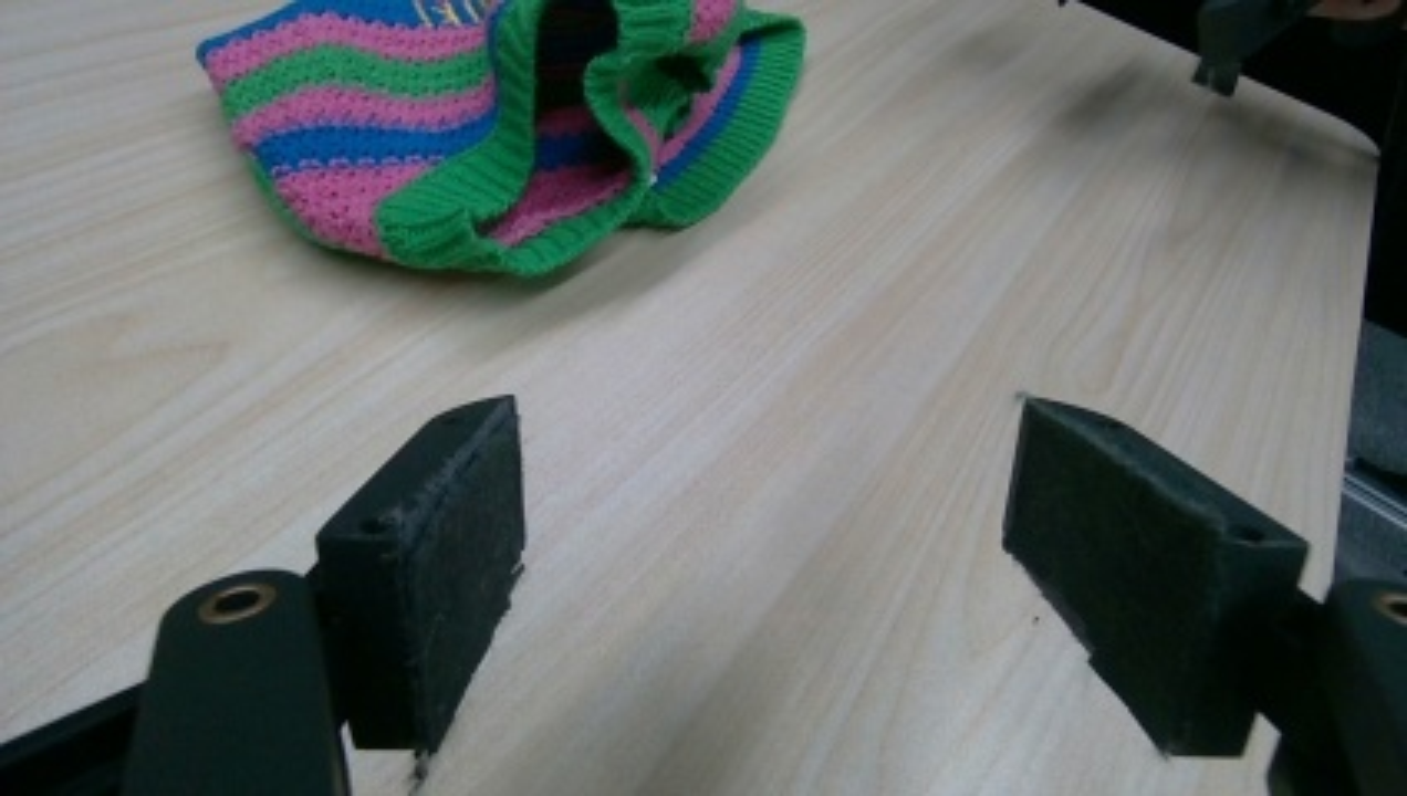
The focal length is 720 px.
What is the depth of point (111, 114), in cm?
20.1
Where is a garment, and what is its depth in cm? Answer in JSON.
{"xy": [466, 131], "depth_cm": 20.3}
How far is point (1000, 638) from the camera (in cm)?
15.3
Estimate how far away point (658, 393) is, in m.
0.177
